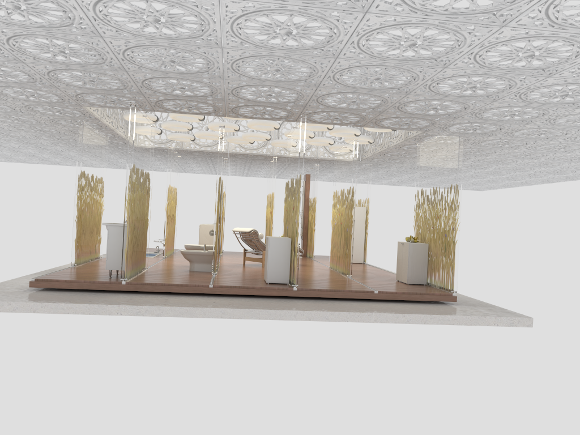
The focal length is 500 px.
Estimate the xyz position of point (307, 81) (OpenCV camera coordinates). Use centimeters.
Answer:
(23, -174, 641)

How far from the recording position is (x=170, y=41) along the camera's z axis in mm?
5214

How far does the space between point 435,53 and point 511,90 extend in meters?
1.77

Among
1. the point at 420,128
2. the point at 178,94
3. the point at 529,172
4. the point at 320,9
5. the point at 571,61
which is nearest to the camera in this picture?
the point at 320,9

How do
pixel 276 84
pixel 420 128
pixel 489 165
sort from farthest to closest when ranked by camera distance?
pixel 489 165
pixel 420 128
pixel 276 84

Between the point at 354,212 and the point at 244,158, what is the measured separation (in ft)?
20.5

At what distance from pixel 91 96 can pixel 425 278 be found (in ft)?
20.7

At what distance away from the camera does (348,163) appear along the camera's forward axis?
9800 millimetres

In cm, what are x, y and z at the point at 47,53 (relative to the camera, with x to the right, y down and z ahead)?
(-281, -190, 582)

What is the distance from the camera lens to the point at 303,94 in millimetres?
7077

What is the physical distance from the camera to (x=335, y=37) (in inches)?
191

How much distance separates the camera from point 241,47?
17.4 feet

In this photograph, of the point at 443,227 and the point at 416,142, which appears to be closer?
the point at 443,227

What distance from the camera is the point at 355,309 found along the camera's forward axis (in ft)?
22.6

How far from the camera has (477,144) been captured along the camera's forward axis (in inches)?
412

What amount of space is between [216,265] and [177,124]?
3.96 meters

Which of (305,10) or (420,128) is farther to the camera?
(420,128)

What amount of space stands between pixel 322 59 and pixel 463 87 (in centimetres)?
203

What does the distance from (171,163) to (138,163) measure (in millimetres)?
4100

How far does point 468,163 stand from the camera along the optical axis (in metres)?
13.4

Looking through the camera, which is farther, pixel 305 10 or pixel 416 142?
pixel 416 142

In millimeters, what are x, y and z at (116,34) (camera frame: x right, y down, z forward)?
(-1762, -1854, 5097)

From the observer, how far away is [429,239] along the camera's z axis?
882 cm
